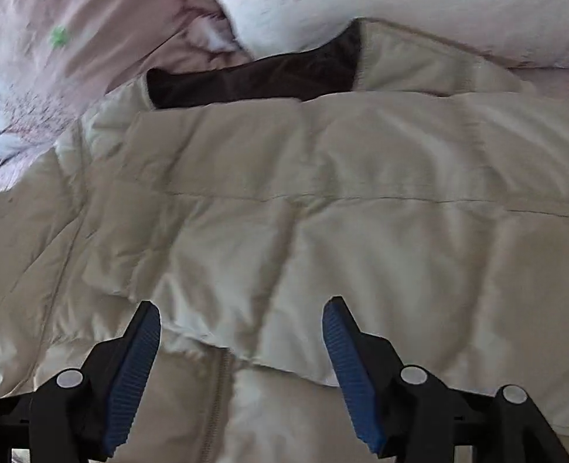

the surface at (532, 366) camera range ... 0.131m
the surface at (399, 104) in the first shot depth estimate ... 0.210m
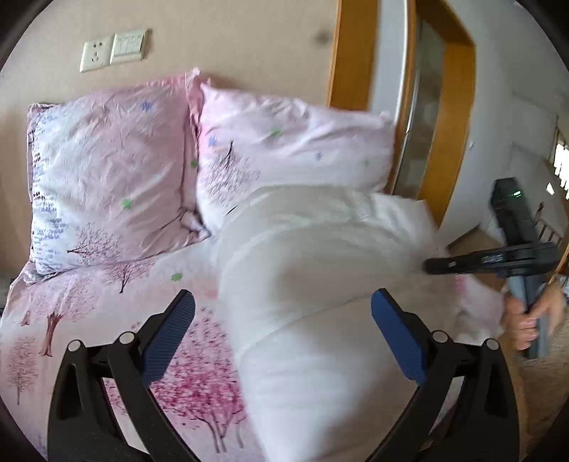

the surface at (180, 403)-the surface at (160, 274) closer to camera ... the surface at (180, 403)
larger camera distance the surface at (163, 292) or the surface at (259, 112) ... the surface at (259, 112)
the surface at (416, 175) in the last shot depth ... 1.479m
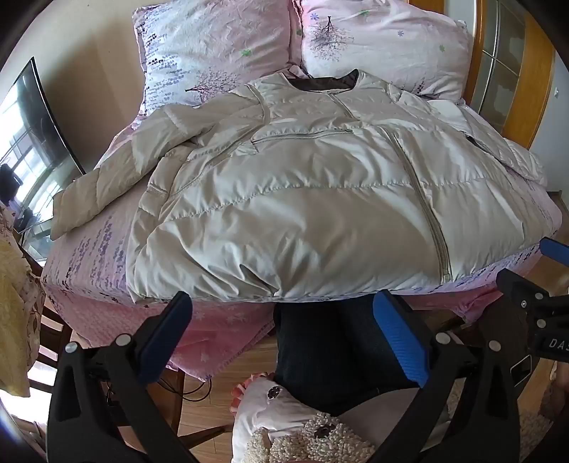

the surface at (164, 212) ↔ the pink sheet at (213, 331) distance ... 0.359m
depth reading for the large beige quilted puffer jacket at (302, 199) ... 0.173m
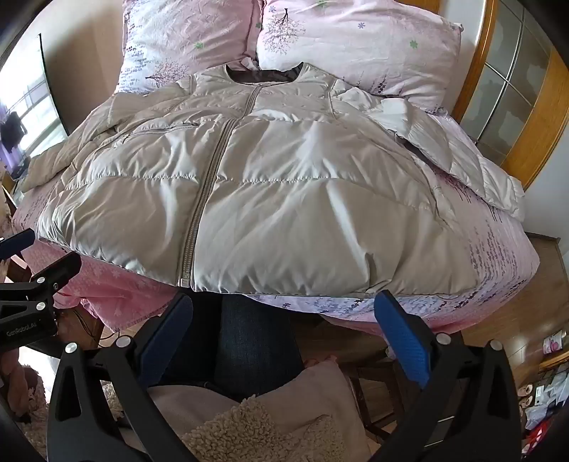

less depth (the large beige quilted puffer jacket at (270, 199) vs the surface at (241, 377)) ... the large beige quilted puffer jacket at (270, 199)
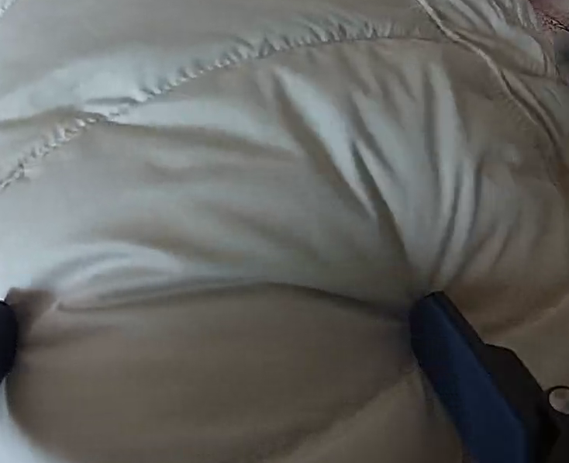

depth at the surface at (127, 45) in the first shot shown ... 0.274m
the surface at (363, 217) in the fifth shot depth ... 0.114m
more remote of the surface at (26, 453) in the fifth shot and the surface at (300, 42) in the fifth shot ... the surface at (300, 42) in the fifth shot
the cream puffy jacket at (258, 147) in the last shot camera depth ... 0.112m
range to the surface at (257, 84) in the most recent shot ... 0.117m
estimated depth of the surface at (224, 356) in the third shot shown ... 0.465m
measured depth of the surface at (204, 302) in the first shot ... 0.195m
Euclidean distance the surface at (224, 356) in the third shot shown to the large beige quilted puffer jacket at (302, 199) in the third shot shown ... 0.470m
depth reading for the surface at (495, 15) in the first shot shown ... 0.201m
